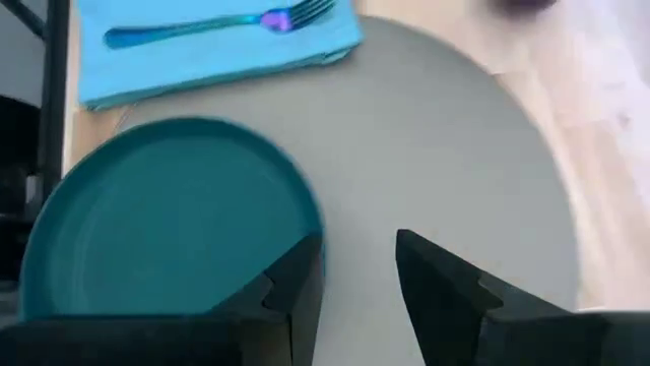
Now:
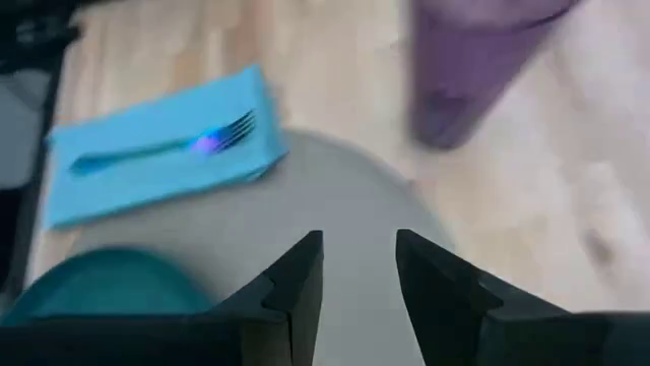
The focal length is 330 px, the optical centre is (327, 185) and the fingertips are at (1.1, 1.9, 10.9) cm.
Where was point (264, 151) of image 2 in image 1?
[348, 30]
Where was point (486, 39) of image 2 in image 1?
out of view
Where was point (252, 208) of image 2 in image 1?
[327, 96]
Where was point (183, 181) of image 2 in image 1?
[249, 59]
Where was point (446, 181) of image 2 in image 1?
[536, 69]
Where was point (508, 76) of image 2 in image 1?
out of view
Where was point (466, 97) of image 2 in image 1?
out of view
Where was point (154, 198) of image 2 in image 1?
[214, 77]
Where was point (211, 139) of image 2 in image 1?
[277, 17]
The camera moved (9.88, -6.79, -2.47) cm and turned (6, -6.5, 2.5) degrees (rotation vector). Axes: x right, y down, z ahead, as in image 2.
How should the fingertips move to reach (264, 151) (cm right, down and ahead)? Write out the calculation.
Match in image 1: (348, 30)
Lens distortion: small
With the camera's turn undone = (348, 30) rotated by (-6, 6.5, -2.5) degrees = (378, 67)
Shift in x = 378 - 264 = 114 px
Pixels from centre = 378 - 327 = 51 px
Depth = (focal length * move right - pixels from centre * move ahead) / shift = (330 * 9.88 - 51 * (-2.47)) / 114 = (3260.4 - (-125.97)) / 114 = 3386.37 / 114 = 29.7 cm
Right of the camera = (x - centre x) * depth / focal length = (264 - 327) * 29.7 / 330 = -5.7 cm
Down from the camera = (y - centre y) * depth / focal length = (151 - 185) * 29.7 / 330 = -3.1 cm
Offset = (right, down, depth) - fingertips = (-5.7, -3.1, 29.7) - (1.1, 1.9, 10.9) = (-6.8, -5.0, 18.8) cm
Would the fingertips close on that exact spot? no
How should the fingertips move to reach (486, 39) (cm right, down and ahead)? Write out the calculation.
Match in image 1: out of view, so can't triangulate
Depth by eye ≈ 15.9 cm
Right of the camera ≈ 7.8 cm
Down from the camera ≈ -7.2 cm
Offset = (right, down, depth) - fingertips = (7.8, -7.2, 15.9) - (1.1, 1.9, 10.9) = (6.7, -9.1, 5.0) cm
Would the fingertips close on that exact spot? no
